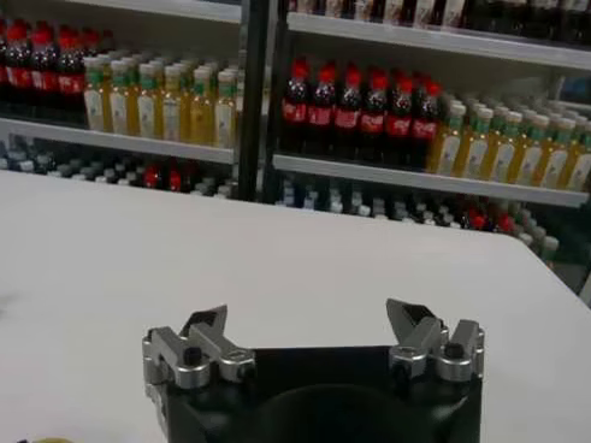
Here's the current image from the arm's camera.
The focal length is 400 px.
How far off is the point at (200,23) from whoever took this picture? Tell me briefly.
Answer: It's about 50.0 inches away.
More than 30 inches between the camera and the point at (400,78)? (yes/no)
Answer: Yes
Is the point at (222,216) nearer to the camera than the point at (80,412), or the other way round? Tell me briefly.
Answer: The point at (80,412), I think.
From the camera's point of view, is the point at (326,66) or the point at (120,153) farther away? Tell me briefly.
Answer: The point at (120,153) is deeper.
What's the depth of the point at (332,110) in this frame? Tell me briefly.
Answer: Close to 42.5 inches.
